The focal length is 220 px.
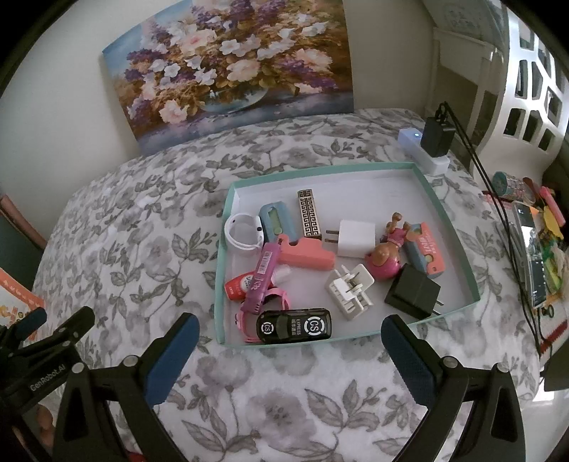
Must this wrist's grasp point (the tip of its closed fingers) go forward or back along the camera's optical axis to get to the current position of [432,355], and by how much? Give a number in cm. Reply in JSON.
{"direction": "back", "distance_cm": 6.4}

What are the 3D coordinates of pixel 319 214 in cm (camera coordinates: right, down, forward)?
(4.1, -4.8, 28.7)

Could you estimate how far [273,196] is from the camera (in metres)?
0.32

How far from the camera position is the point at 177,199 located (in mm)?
354

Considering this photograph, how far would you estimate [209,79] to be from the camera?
1.188ft

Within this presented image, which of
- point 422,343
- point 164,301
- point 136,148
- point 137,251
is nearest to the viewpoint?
point 422,343

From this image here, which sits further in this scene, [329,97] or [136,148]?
[136,148]

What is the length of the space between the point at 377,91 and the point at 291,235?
502 mm

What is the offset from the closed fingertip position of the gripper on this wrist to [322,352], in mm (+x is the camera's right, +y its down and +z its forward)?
(33, 67, 74)

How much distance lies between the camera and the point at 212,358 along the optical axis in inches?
8.40

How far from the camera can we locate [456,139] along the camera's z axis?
1.174 ft

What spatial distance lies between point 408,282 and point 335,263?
8.7 centimetres

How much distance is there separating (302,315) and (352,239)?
9.9 centimetres

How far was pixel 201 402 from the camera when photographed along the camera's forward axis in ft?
0.61

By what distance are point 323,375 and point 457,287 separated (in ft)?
0.62

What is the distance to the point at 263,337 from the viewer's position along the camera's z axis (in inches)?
7.52

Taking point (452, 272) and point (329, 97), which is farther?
point (329, 97)

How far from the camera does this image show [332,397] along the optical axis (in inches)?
6.98

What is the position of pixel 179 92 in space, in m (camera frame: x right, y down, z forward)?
(-0.262, -0.378, 0.374)

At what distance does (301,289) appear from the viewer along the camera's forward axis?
0.24 meters

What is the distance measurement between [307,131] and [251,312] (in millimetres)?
375

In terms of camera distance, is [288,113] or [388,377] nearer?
[388,377]

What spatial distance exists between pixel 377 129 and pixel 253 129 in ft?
0.91

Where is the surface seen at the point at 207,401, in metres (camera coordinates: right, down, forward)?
(-0.088, 0.166, 0.186)

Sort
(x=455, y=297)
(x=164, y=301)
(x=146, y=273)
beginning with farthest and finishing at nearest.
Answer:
(x=146, y=273), (x=164, y=301), (x=455, y=297)

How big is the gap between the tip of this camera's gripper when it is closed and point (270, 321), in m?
0.07

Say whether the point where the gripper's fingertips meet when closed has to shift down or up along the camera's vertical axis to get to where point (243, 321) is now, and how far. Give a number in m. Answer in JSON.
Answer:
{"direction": "down", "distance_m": 0.038}
